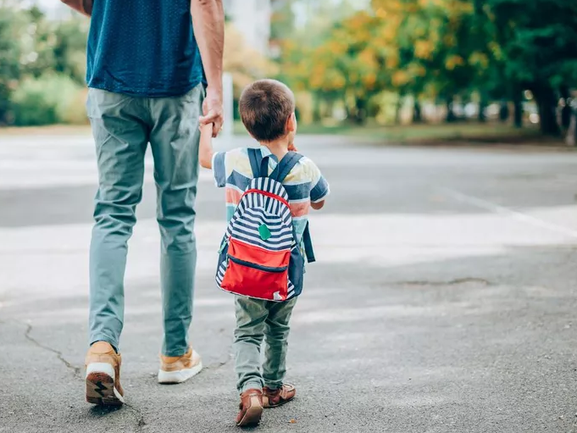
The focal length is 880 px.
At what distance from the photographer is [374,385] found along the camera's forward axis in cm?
368

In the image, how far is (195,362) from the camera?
3.86m

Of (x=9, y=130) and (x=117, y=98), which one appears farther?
(x=9, y=130)

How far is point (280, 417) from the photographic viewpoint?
3299mm

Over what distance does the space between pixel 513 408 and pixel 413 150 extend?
73.5ft

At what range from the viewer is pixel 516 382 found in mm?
3687

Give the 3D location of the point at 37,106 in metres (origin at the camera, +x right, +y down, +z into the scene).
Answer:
(-14.68, -6.45, 51.60)

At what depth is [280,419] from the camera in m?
3.27

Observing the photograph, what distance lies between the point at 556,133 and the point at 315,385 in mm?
30911

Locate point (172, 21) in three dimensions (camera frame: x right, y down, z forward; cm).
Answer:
(-47, -79, 357)

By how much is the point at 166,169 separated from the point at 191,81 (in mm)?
375

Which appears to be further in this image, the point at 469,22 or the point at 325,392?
the point at 469,22

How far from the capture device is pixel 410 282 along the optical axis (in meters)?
5.95

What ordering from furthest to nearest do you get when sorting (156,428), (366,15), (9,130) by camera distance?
(9,130) → (366,15) → (156,428)

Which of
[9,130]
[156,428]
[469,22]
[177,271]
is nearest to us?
[156,428]

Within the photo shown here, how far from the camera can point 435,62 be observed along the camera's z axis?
3089 cm

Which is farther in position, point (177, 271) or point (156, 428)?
point (177, 271)

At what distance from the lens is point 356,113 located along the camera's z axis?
59.7 meters

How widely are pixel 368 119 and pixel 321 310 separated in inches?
2455

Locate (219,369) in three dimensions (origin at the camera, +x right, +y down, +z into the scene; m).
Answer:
(-0.31, 0.68, 3.94)

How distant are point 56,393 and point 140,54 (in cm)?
141

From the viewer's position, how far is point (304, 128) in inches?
1989

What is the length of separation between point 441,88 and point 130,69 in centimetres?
2882
